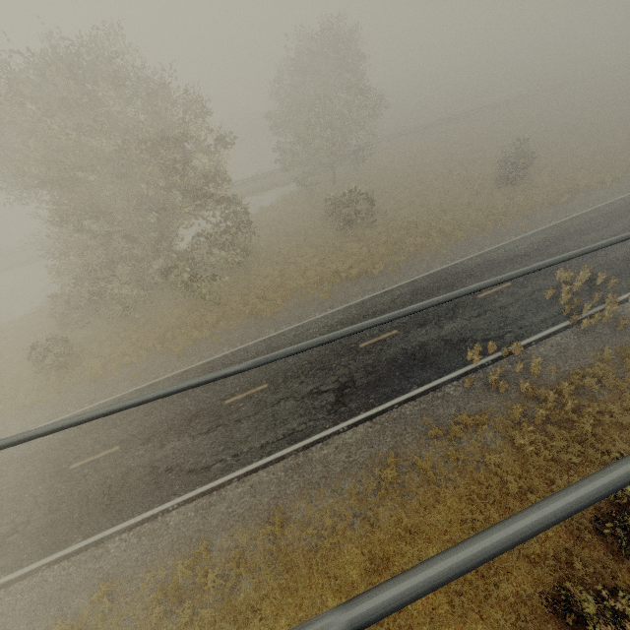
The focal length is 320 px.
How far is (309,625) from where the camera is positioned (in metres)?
0.97

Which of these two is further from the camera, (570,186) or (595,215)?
(570,186)

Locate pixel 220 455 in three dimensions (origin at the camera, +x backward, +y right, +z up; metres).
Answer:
(-13.57, -4.05, -6.04)

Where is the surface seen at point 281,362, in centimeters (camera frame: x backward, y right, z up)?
(-1686, -182, -256)

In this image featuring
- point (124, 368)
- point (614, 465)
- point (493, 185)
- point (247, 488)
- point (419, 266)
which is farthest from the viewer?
point (493, 185)

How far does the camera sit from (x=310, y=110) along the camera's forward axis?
1121 inches

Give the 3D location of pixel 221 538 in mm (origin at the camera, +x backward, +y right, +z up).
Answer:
(-11367, -3357, -8081)

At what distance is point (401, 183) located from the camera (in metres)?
32.2

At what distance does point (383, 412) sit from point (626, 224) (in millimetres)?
20645

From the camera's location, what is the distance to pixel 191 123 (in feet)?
57.3

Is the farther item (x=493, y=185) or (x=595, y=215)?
(x=493, y=185)

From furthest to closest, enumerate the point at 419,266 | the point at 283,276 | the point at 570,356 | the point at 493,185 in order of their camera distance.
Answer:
1. the point at 493,185
2. the point at 283,276
3. the point at 419,266
4. the point at 570,356

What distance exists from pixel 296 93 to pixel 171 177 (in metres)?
17.7

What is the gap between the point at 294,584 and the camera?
33.2 feet

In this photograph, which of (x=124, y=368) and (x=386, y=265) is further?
(x=386, y=265)

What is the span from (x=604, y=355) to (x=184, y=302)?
24451 millimetres

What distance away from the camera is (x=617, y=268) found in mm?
17422

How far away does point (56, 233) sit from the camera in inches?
846

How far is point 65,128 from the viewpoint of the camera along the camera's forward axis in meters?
14.8

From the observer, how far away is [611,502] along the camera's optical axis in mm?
10070
